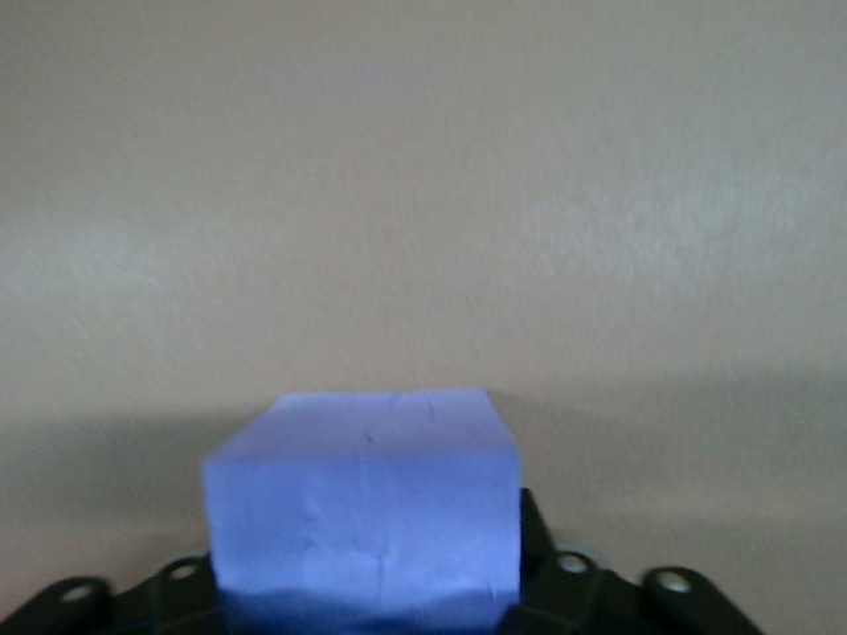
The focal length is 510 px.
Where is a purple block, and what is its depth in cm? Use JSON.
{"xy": [363, 509], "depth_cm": 9.7}
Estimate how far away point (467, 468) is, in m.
0.097
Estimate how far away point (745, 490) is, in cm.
15.6
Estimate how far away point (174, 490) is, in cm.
16.3
